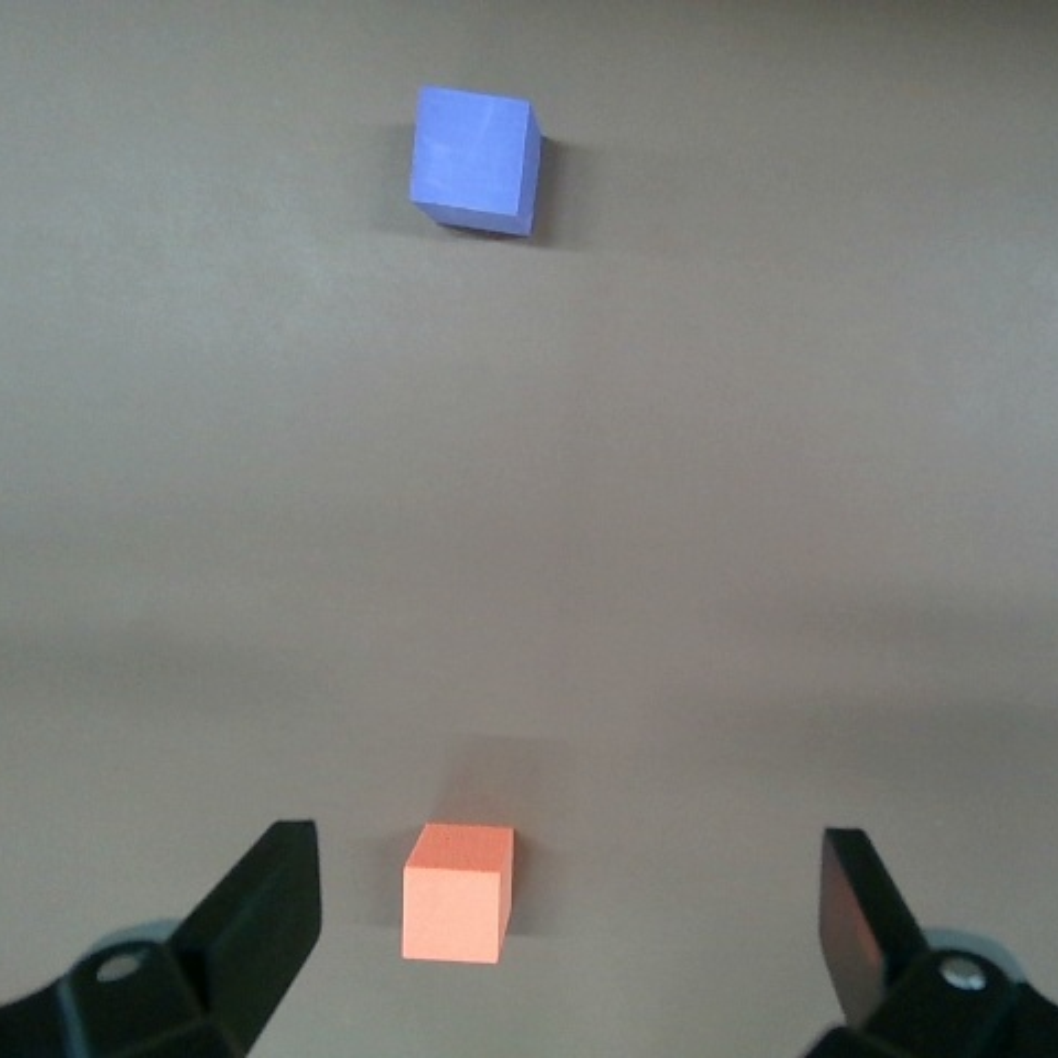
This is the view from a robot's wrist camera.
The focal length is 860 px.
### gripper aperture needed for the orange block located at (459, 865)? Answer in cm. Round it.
7

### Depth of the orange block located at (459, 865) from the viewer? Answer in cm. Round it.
53

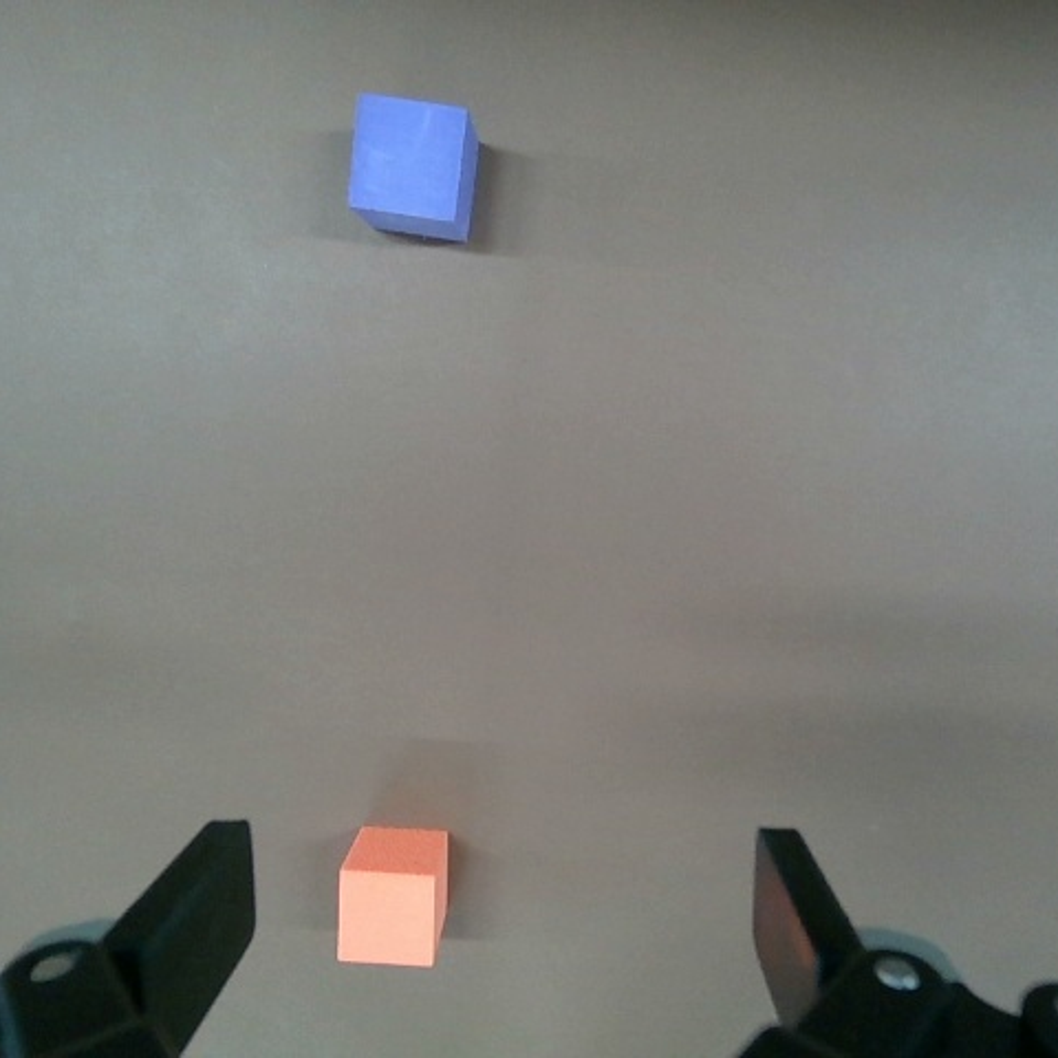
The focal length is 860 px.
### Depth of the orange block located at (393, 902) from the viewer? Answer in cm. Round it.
53

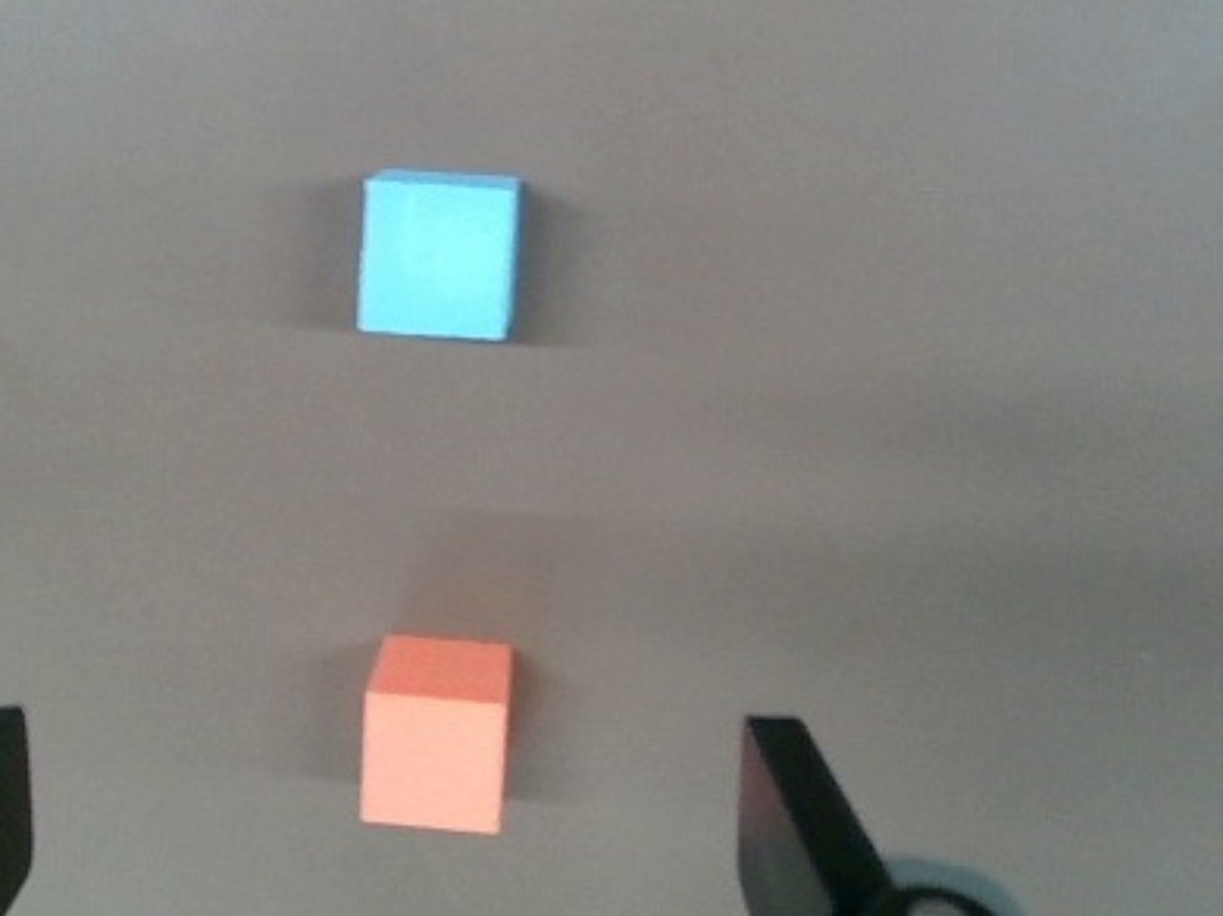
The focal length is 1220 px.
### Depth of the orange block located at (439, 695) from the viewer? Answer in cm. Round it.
53

